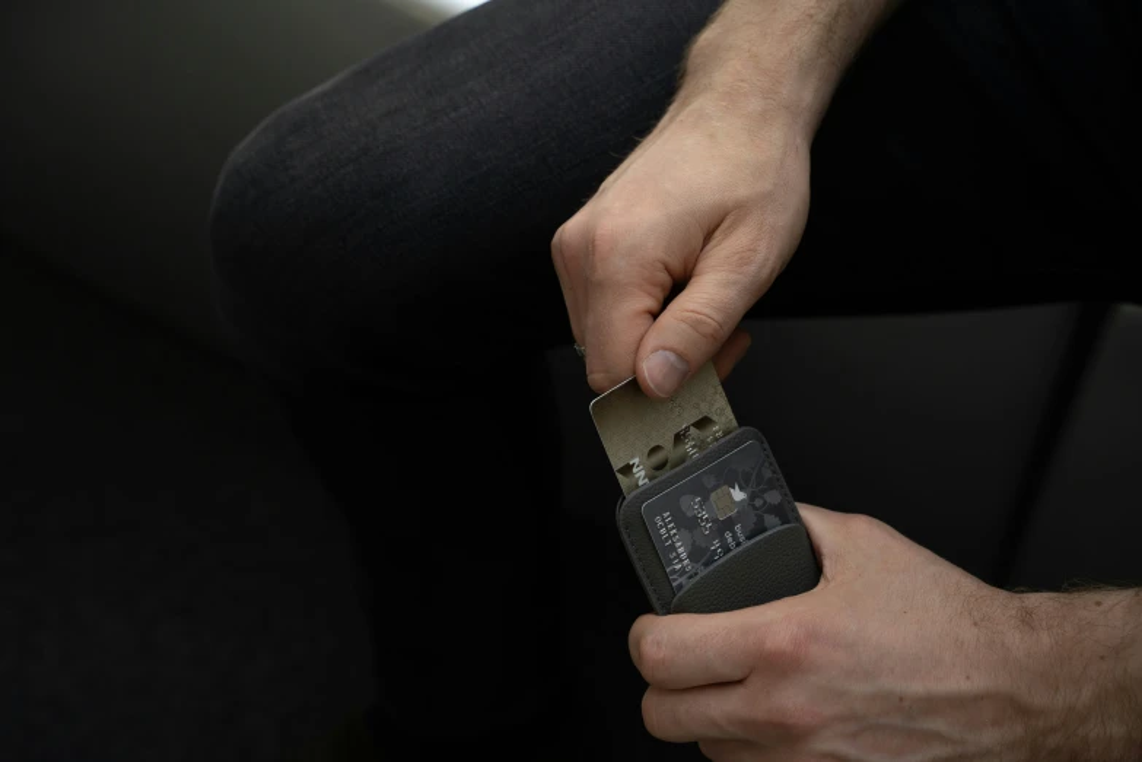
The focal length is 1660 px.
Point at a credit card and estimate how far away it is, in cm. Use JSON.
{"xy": [715, 513], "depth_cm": 69.3}
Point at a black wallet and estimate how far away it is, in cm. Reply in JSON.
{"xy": [721, 548], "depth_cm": 69.3}
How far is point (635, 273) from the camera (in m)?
0.672
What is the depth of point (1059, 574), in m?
1.032
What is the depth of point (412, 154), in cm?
76.9
